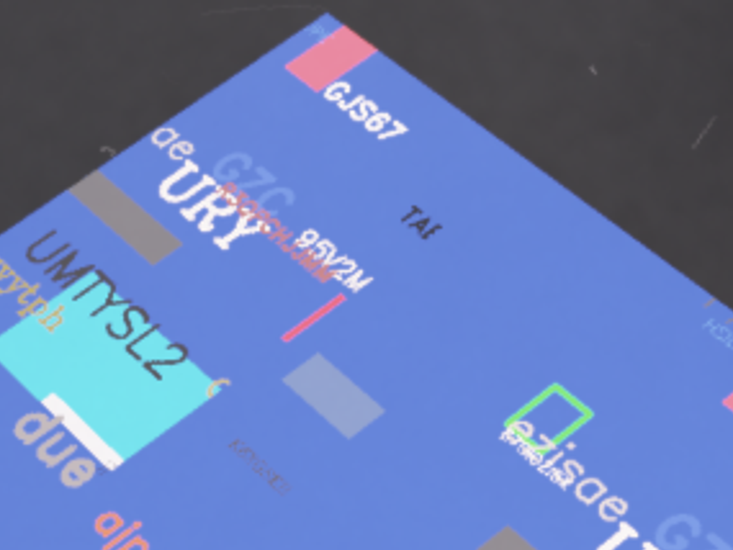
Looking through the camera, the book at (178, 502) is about 443 mm away.
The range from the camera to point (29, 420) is 460 mm.
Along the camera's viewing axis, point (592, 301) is 460 mm out.
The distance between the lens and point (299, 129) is 498 mm.
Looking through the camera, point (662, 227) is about 485 mm away.
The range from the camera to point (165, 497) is 445 mm.
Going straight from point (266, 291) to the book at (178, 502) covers 48 mm.
